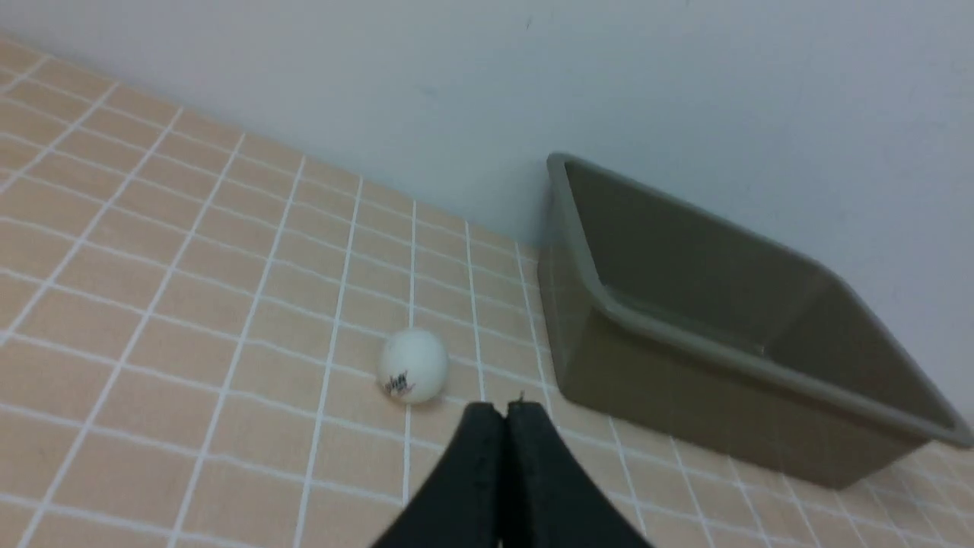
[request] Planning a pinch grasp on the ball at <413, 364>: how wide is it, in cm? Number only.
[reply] 3.9
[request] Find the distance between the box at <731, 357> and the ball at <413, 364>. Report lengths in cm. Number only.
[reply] 18.4
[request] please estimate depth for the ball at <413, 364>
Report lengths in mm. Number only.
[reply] 368
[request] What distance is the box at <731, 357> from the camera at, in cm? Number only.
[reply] 40.1
